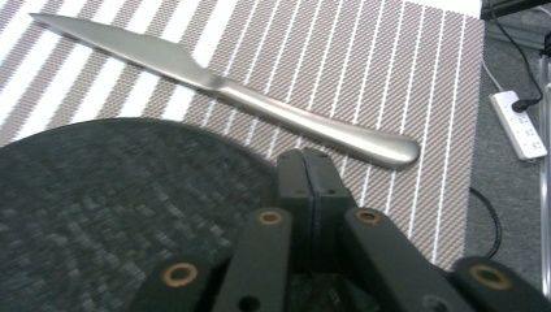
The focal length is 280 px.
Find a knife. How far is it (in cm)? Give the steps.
Location: (221, 94)
Edges: (50, 14), (415, 161)
Size in the image = sqrt((415 - 50)^2 + (161 - 14)^2) = 393 px
Physical size: about 22.7 cm
Distance from the camera = focal length * physical size / size in the image = 280 * 22.7 / 393 = 16.2 cm
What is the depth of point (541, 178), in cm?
81.9
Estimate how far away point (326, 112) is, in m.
0.154
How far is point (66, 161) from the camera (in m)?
0.123
